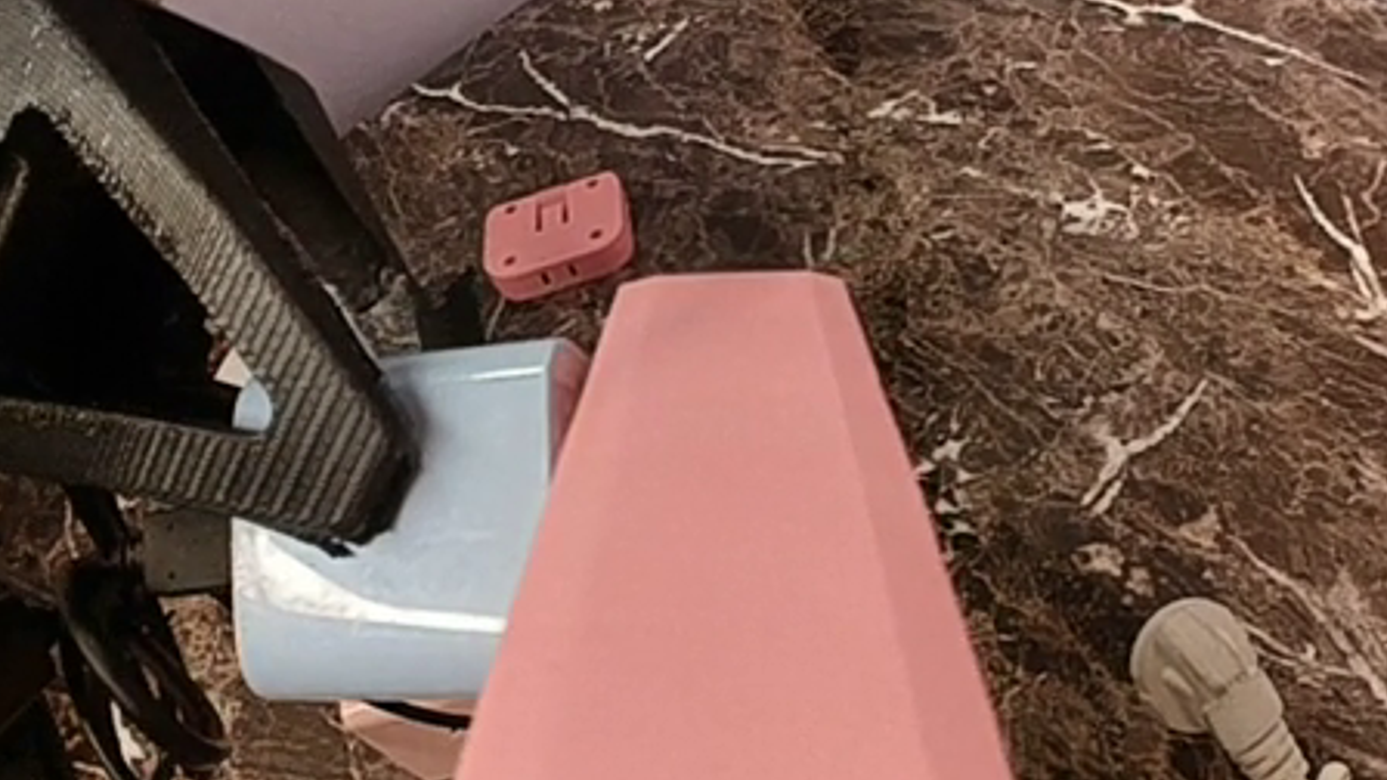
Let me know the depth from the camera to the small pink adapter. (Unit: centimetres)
roughly 44.7 centimetres
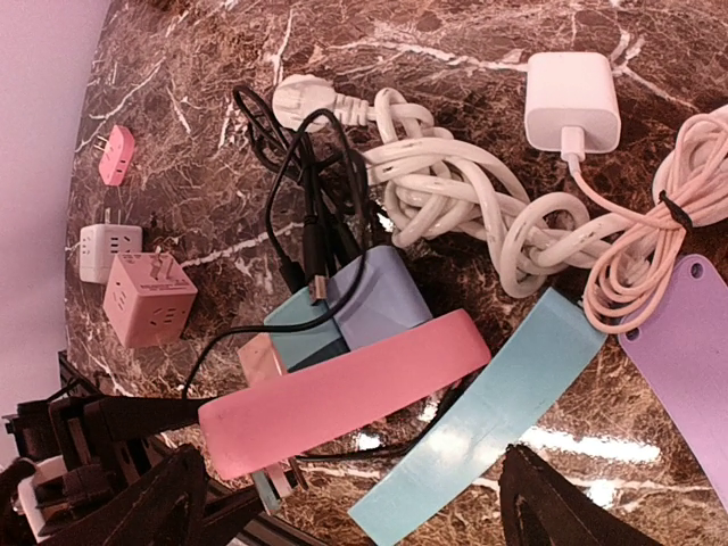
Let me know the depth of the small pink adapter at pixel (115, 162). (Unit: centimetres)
roughly 37.9 centimetres
